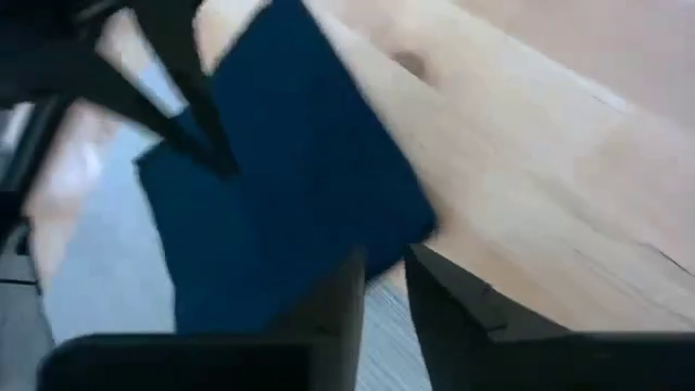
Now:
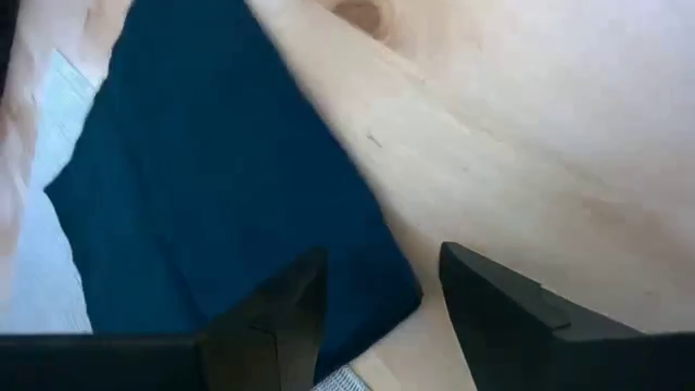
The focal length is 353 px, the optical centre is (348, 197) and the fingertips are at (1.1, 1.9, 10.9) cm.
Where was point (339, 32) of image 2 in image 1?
[396, 71]
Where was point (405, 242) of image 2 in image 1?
[429, 197]
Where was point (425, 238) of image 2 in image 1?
[442, 194]
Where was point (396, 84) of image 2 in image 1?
[432, 108]
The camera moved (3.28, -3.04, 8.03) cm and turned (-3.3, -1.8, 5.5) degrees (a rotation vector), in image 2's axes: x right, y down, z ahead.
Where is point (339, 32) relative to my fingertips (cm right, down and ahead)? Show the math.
Same point in image 1: (396, 71)
Lens distortion: small
Corrected for the turn = (396, 71) rotated by (3.3, 1.8, -5.5) degrees = (395, 42)
Disparity in x = 395 - 339 = 56 px
Pixels from centre = 395 - 348 = 47 px
Depth = (focal length * move right - pixels from centre * move ahead) / disparity = (353 * 3.28 - 47 * 8.03) / 56 = (1157.84 - 377.41) / 56 = 780.43 / 56 = 13.9 cm
Right of the camera = (x - centre x) * depth / focal length = (339 - 348) * 13.9 / 353 = -0.4 cm
Down from the camera = (y - centre y) * depth / focal length = (32 - 197) * 13.9 / 353 = -6.5 cm
Offset = (right, down, depth) - fingertips = (-0.4, -6.5, 13.9) - (1.1, 1.9, 10.9) = (-1.5, -8.4, 3.0) cm
Is that point where the fingertips would close? no
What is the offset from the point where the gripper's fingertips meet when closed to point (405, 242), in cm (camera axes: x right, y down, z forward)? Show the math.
Same point in image 1: (429, 197)
Lens distortion: small
Corrected for the turn = (429, 197) rotated by (3.3, 1.8, -5.5) degrees = (440, 168)
Disparity in y = 168 - 242 = -74 px
Pixels from centre = 168 - 197 = -29 px
Depth = (focal length * move down - pixels from centre * move ahead) / disparity = (353 * (-3.04) - (-29) * 8.03) / (-74) = (-1073.12 - (-232.87)) / (-74) = -840.25 / (-74) = 11.4 cm
Right of the camera = (x - centre x) * depth / focal length = (405 - 348) * 11.4 / 353 = 1.8 cm
Down from the camera = (y - centre y) * depth / focal length = (242 - 197) * 11.4 / 353 = 1.5 cm
Offset = (right, down, depth) - fingertips = (1.8, 1.5, 11.4) - (1.1, 1.9, 10.9) = (0.7, -0.4, 0.5) cm
Is that point where the fingertips would close? maybe
